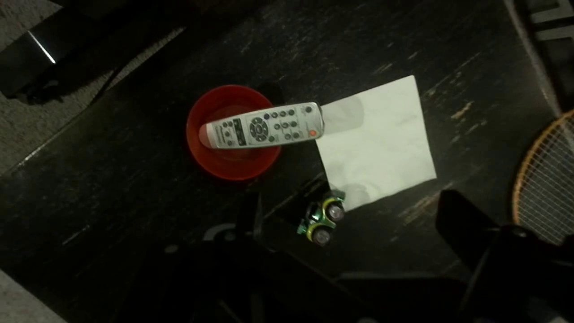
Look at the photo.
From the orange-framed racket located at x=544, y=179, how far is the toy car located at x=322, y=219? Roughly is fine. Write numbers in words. forty-one centimetres
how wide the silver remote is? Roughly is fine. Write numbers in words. five centimetres
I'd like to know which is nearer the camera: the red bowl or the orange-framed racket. the red bowl
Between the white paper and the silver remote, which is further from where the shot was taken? the white paper
